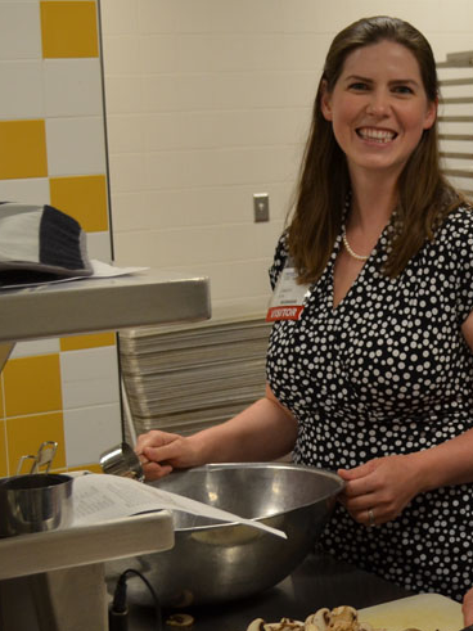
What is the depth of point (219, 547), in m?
1.86
